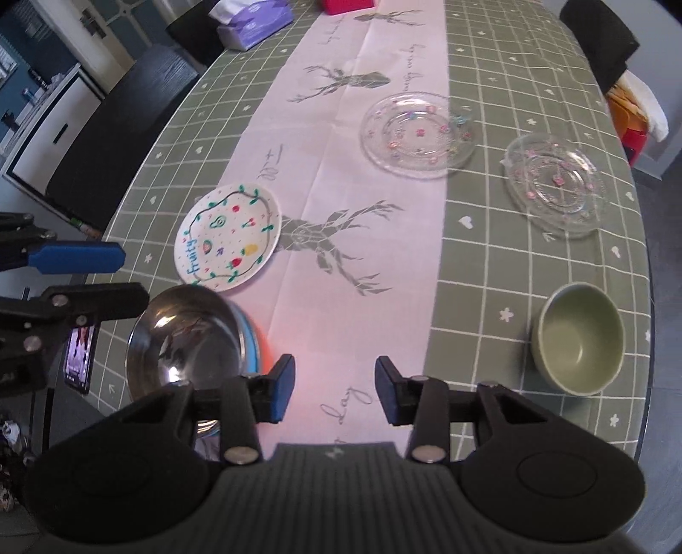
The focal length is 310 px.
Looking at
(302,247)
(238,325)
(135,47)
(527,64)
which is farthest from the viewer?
(135,47)

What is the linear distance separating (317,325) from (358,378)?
0.218 feet

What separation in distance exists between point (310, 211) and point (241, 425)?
31.8 cm

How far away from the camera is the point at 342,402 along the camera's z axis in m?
0.286

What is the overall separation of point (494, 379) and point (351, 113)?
0.381 metres

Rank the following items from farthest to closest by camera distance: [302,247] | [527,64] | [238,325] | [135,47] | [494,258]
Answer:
[135,47], [527,64], [302,247], [494,258], [238,325]

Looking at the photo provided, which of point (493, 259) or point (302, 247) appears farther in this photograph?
point (302, 247)

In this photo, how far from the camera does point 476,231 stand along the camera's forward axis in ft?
1.030

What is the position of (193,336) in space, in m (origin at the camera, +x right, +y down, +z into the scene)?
(-0.124, 0.043, 0.259)

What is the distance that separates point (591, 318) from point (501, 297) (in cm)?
9.9

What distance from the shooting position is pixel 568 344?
25.3 centimetres

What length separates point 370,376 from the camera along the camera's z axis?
289mm

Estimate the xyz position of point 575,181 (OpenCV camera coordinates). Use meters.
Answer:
(0.304, -0.134, 0.305)

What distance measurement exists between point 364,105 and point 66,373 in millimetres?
622

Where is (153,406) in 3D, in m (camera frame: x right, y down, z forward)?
(-0.049, 0.032, 0.071)

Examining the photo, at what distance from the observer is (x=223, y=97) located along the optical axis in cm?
49.3

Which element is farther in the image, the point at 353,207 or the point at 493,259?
the point at 353,207

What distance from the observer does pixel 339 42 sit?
48.9cm

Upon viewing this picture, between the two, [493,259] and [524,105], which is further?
[524,105]

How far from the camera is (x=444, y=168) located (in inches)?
13.62

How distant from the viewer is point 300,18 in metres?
0.571

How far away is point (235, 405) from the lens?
0.247 ft

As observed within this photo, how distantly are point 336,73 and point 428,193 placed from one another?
29.3 cm
